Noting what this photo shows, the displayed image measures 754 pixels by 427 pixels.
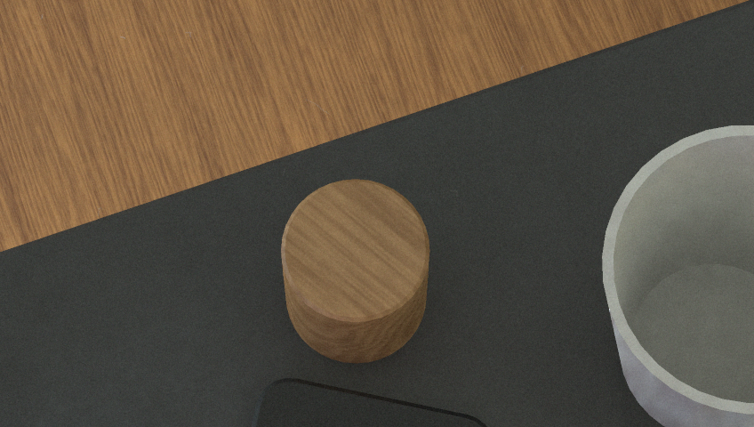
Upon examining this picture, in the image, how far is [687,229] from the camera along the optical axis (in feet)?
2.72

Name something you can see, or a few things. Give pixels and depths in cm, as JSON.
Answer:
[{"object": "cylinder", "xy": [356, 270], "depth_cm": 80.7}]

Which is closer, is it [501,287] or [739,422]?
[739,422]

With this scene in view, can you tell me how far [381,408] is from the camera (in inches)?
33.04

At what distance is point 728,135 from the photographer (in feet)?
2.55

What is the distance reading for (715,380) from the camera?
0.85m

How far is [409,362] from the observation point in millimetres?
852

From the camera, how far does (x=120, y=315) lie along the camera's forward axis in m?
0.86

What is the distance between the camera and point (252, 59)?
70.60 inches

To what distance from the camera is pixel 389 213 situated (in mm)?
812

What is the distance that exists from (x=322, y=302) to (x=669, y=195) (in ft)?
0.33

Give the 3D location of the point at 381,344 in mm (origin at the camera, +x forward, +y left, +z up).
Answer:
(835, -1, -38)

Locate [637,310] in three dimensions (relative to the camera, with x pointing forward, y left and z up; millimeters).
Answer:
(852, -78, -29)

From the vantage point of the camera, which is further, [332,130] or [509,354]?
[332,130]

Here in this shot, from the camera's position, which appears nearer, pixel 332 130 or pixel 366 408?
pixel 366 408

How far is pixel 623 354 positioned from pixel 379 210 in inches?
3.19

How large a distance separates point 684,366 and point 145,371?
16.0 cm

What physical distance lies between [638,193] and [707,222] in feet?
0.19
